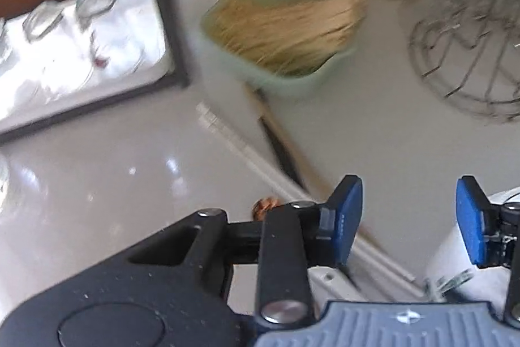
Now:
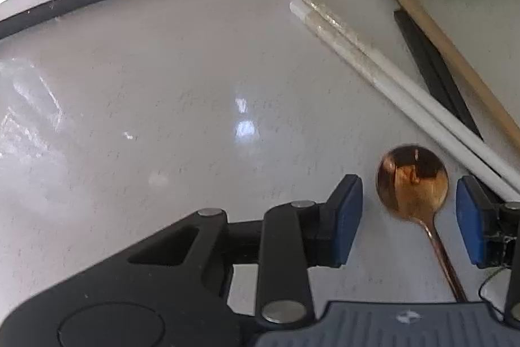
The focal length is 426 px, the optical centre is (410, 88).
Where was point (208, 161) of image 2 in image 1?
[165, 214]
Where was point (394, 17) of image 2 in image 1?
[259, 122]
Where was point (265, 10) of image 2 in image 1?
[185, 122]
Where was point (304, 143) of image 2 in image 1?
[214, 200]
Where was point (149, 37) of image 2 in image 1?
[118, 141]
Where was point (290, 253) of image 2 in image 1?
on the gripper
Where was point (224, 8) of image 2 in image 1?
[160, 121]
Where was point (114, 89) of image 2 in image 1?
[102, 176]
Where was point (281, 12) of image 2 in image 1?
[194, 122]
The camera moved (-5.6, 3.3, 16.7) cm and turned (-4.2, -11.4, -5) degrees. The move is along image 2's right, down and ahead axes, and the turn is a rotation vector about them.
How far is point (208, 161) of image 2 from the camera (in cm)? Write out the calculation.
Match in image 1: (165, 214)
Lens distortion: too large to triangulate
Depth ≈ 17.6 cm
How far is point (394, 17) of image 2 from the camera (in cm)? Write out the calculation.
Match in image 1: (259, 122)
Lens distortion: too large to triangulate
Depth ≈ 23.1 cm
